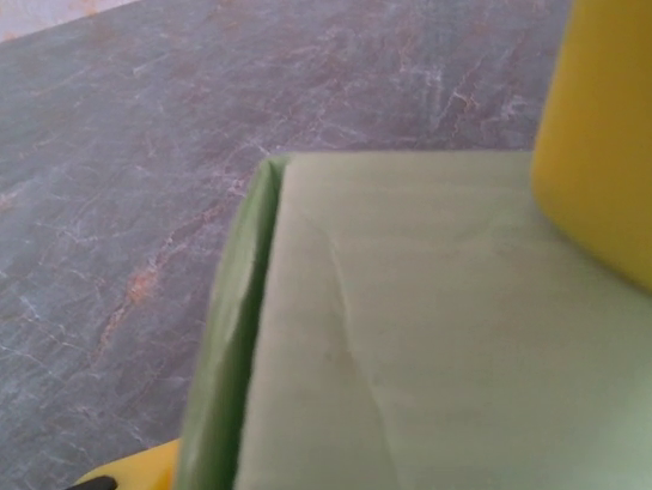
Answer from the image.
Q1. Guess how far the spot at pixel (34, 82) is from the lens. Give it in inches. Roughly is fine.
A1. Approx. 13 in.

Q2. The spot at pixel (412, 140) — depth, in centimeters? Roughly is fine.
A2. Approx. 24 cm.

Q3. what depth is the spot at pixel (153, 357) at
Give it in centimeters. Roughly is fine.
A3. Approx. 15 cm.

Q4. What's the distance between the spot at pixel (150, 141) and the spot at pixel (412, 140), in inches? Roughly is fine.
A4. Approx. 5 in.

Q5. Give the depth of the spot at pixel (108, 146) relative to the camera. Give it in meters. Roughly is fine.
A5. Approx. 0.25 m.

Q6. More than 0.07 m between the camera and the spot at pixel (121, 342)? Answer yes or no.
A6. Yes.

